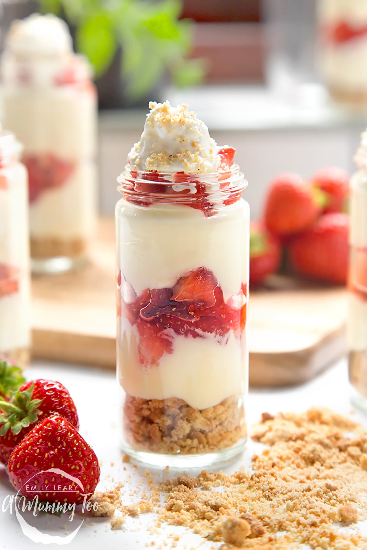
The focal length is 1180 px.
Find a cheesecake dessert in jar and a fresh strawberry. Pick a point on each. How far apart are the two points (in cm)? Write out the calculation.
Cheesecake dessert in jar: at (181, 294), depth: about 45.1 cm
Fresh strawberry: at (53, 463), depth: about 42.8 cm
Offset in the image plane: about 7.7 cm
Depth offset = 45.1 - 42.8 = 2.3 cm
Total distance = sqrt(offset in the image plane^2 + depth offset^2) = sqrt(7.7^2 + 2.3^2) = 8.0 cm
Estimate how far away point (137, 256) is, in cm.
45.7
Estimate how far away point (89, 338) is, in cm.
57.3
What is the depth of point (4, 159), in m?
0.537
